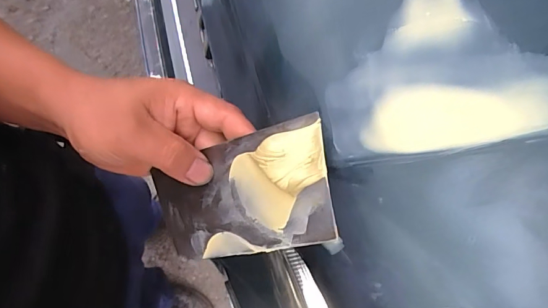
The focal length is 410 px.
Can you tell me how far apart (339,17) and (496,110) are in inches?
5.23

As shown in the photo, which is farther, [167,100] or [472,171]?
[472,171]

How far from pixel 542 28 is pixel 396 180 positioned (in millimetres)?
146

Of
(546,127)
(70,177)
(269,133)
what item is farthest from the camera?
(70,177)

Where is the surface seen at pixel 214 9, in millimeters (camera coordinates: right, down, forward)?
(-58, -140, 400)

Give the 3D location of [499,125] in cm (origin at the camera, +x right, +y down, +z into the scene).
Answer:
(15.5, -2.0, 28.4)

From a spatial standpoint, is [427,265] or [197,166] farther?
[427,265]

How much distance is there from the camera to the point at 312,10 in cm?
33.2

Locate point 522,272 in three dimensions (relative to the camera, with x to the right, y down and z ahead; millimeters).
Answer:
(169, 81, 281)

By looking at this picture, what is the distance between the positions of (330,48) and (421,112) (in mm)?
86

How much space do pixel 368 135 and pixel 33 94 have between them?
0.760ft

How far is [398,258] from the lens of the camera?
1.006 feet

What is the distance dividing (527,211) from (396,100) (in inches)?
4.62

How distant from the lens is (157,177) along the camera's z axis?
0.972ft

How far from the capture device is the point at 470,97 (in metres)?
0.289

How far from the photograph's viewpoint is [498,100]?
11.28 inches

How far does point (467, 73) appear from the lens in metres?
0.292

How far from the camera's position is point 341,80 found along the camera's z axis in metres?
0.317

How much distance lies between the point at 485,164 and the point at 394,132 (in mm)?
64

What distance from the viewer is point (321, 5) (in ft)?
1.075

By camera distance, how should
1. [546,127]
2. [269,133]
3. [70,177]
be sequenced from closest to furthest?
[269,133], [546,127], [70,177]

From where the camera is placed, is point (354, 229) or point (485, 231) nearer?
point (485, 231)

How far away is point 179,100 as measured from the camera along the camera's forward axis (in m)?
0.254
